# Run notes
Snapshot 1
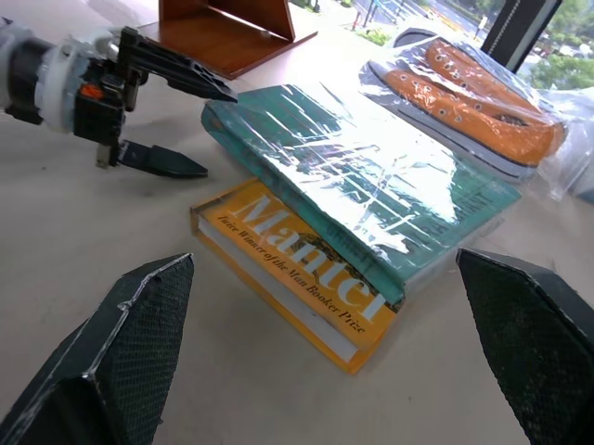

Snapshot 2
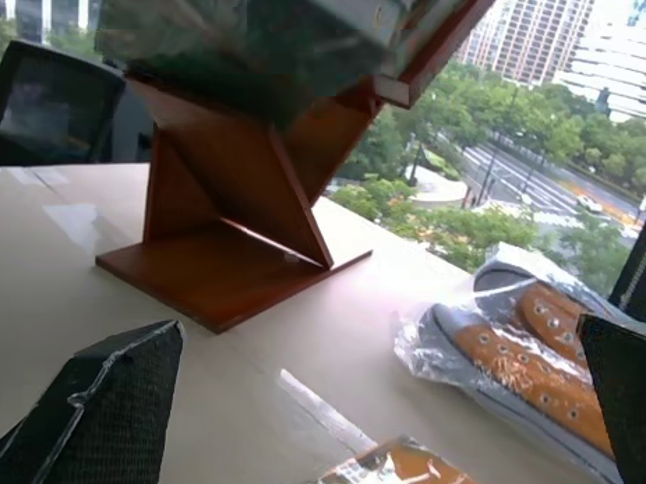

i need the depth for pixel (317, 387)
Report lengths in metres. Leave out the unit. 0.414
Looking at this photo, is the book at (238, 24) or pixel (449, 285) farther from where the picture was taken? pixel (449, 285)
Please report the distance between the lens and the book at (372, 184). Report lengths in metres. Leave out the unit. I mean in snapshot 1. 0.275
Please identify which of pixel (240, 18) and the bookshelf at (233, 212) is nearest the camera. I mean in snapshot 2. pixel (240, 18)
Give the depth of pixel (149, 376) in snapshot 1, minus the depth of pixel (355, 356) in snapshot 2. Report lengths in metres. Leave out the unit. -0.392
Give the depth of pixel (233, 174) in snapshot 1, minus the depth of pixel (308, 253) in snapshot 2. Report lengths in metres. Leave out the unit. -0.287
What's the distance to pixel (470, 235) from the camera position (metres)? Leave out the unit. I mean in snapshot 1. 0.264
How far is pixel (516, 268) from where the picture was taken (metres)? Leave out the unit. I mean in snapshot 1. 0.076
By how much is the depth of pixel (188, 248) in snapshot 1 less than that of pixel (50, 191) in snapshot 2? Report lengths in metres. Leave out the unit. 0.411
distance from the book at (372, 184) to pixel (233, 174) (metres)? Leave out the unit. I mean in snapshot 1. 0.118
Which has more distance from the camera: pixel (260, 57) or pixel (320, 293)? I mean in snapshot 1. pixel (260, 57)
